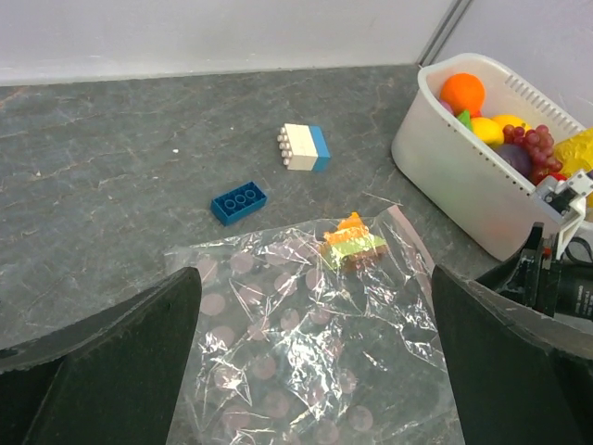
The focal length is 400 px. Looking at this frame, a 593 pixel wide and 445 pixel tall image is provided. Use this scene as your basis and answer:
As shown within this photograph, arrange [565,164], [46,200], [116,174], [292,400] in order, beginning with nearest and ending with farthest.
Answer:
[292,400] → [46,200] → [116,174] → [565,164]

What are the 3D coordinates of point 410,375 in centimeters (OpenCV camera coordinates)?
(13.3, 17.8, 45.5)

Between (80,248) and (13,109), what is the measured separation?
0.218 m

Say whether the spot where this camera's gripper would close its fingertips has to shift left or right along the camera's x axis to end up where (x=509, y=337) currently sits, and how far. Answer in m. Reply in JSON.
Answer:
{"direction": "right", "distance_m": 0.040}

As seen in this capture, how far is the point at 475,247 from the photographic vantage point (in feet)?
2.019

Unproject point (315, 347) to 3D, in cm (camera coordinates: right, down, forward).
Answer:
(2.2, 13.8, 44.3)

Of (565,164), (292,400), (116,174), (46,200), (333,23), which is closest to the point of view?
(292,400)

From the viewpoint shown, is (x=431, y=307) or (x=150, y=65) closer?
(x=431, y=307)

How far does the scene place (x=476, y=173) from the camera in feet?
1.755

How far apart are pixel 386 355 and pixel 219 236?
24.3 cm

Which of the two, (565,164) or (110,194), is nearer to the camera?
(110,194)

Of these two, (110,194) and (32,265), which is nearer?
(32,265)

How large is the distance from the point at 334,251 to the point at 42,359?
1.397ft

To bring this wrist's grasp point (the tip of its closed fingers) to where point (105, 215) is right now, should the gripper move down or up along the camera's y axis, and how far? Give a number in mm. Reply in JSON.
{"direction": "up", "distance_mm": 27}

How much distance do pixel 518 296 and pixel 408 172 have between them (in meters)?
0.305

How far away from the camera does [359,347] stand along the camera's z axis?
1.503 ft

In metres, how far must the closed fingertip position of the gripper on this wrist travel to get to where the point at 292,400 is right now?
0.299

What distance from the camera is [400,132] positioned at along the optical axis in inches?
24.86

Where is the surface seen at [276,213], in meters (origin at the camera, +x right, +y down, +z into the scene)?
(-0.026, -0.012, 0.534)

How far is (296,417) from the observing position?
0.393m

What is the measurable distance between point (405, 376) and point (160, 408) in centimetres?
39.8

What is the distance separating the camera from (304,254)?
1.671 ft

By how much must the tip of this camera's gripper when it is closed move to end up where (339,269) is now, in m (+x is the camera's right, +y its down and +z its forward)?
(0.049, 0.041, 0.363)

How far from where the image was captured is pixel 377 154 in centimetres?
67.6

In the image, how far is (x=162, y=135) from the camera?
0.553 metres

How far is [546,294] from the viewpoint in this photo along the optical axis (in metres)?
0.361

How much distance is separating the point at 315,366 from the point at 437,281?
0.323 meters
